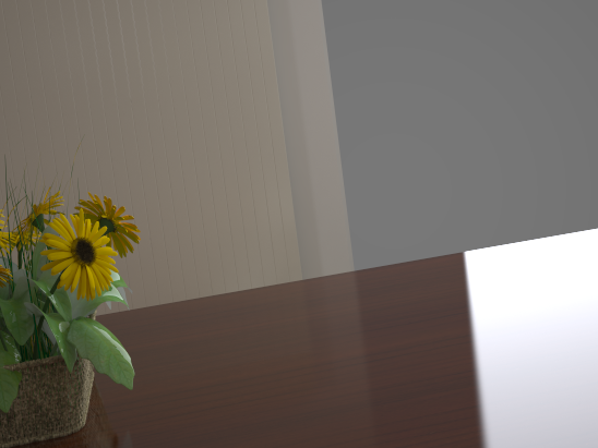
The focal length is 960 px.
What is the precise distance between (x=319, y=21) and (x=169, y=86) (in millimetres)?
642

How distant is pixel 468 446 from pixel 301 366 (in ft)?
0.91

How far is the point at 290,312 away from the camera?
1.28 m

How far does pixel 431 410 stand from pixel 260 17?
116 inches

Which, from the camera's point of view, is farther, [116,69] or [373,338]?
[116,69]

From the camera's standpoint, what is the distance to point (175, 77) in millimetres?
3725

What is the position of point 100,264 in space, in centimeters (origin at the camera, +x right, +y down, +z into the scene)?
(-19, 4, 97)

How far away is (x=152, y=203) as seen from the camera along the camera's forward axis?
382 cm

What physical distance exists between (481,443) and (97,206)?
494 mm

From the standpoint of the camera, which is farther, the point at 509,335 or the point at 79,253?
the point at 509,335

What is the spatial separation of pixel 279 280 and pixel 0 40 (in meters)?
1.40

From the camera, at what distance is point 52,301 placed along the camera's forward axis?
988mm

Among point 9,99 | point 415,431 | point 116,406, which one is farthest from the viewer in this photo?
point 9,99

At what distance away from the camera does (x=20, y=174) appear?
12.3 feet

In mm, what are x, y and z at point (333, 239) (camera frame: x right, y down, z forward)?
(142, 60, 4001)

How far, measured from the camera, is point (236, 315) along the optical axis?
1.30 metres

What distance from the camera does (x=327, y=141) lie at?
3.91 m

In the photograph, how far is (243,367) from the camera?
1.11m

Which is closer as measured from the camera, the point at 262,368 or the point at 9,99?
the point at 262,368

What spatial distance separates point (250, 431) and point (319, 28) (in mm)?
3022

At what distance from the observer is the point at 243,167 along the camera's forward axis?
3.83m

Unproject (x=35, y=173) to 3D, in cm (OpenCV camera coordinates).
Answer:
(-98, -20, 375)

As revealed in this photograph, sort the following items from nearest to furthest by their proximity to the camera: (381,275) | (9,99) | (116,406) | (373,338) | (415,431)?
(415,431) < (116,406) < (373,338) < (381,275) < (9,99)
